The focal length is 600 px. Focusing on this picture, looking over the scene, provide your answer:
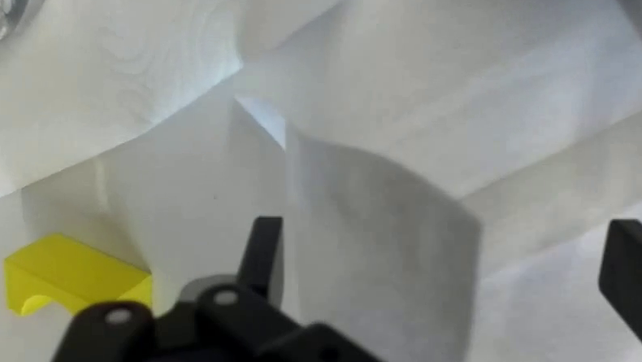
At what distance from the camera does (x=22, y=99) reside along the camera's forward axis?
264 mm

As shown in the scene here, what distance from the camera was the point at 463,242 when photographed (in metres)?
0.204

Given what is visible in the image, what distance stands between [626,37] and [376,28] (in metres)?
0.073

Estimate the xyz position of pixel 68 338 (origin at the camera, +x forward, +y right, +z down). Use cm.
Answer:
(10.3, -4.3, 2.7)

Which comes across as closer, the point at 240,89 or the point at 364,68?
the point at 364,68

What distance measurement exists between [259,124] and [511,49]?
0.095m

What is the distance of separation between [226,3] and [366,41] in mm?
46

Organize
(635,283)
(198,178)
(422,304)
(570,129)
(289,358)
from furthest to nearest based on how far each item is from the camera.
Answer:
1. (198,178)
2. (422,304)
3. (570,129)
4. (635,283)
5. (289,358)

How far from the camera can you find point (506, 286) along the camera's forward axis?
202 mm

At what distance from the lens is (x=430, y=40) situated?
186mm

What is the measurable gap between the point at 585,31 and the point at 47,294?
9.37 inches

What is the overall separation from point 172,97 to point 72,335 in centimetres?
13.0

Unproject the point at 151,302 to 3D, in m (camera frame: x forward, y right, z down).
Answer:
(0.282, -0.080, 0.057)

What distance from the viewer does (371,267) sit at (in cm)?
22.4

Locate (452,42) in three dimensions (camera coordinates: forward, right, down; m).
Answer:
(0.183, 0.041, -0.043)

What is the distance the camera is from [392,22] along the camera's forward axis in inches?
7.45

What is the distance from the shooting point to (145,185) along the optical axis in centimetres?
26.1

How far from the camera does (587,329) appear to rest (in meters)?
0.193

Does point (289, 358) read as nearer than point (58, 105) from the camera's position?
Yes

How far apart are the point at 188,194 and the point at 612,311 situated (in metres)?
0.165

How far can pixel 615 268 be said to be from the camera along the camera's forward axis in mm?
151

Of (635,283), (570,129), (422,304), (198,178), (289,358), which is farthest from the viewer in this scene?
(198,178)

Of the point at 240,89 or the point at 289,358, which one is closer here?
the point at 289,358
